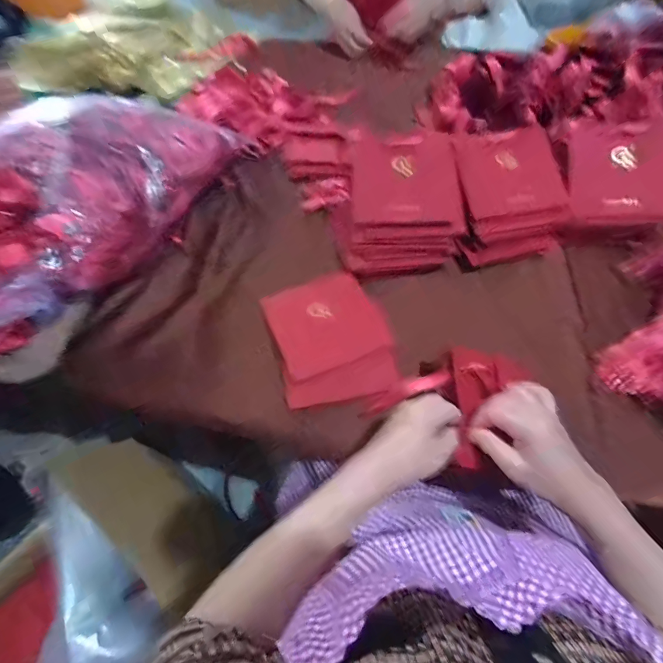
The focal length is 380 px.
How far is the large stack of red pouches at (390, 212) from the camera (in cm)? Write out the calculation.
Edge pixels: (399, 137), (398, 272)
Physical size ≈ 19.9 cm
Size in pixels = sqrt((399 - 398)^2 + (272 - 137)^2) = 135 px
Distance from the camera = focal length * physical size / size in pixels = 380 * 19.9 / 135 = 56.0 cm
